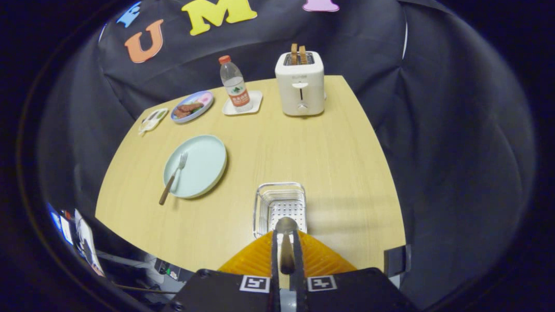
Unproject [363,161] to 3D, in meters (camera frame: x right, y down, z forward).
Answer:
(0.203, 0.013, 0.360)

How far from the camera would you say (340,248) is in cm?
23.8

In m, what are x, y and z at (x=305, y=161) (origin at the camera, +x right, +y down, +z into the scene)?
(0.064, 0.014, 0.385)

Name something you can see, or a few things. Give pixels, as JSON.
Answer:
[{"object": "spoon", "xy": [286, 229]}]

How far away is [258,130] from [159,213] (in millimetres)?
395

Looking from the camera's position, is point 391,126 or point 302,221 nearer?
point 302,221

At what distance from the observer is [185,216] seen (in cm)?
33.0

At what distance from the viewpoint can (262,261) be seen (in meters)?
0.084

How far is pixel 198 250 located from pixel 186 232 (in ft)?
0.192

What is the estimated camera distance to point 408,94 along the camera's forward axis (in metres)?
0.568

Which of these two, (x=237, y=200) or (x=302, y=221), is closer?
(x=302, y=221)

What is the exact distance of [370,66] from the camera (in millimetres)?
636

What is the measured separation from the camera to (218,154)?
1.396 ft

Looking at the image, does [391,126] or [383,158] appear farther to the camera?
[391,126]

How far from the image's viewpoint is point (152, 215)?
1.106ft

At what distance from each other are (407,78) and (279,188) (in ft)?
2.696

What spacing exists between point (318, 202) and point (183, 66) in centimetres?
97.4

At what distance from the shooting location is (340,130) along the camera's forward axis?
0.434 meters
